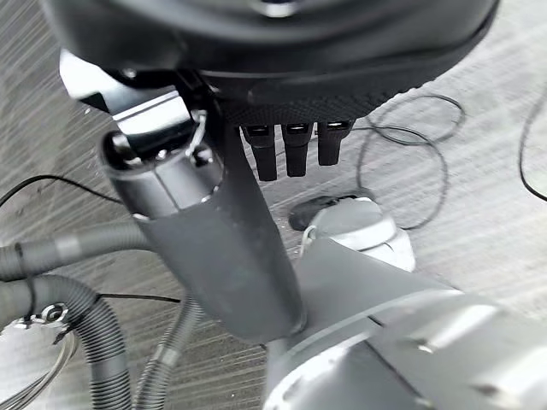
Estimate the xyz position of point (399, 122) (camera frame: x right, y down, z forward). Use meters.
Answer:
(0.279, -0.197, 0.576)

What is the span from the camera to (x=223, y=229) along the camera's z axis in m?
0.070

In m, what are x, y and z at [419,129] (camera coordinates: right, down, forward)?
(0.318, -0.179, 0.568)

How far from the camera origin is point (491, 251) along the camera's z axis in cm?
55.1

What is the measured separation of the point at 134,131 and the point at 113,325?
379mm

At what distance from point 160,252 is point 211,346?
78.0 cm

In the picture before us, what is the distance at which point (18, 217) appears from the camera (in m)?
0.900

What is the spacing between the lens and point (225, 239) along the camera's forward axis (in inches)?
2.85

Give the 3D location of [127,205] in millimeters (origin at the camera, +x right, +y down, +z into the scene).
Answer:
(-36, -1, 64)

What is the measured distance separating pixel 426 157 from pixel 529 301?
14.60 inches

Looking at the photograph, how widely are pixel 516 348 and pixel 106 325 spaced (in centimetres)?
40.0

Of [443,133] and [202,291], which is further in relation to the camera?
[443,133]

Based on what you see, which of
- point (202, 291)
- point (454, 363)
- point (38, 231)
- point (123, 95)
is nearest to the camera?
point (123, 95)

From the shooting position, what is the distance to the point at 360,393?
0.109 m

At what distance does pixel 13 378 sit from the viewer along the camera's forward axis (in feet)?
3.070

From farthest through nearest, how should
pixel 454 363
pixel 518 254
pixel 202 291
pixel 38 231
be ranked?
pixel 38 231 → pixel 518 254 → pixel 454 363 → pixel 202 291

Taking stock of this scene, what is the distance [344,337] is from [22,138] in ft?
3.974

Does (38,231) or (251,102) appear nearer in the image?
(251,102)

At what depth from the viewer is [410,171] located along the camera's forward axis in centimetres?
57.7

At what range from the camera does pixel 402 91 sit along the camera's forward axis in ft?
0.214

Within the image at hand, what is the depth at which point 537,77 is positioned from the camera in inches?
20.17

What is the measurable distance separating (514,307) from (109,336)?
2.485 ft

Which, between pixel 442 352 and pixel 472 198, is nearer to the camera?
pixel 442 352
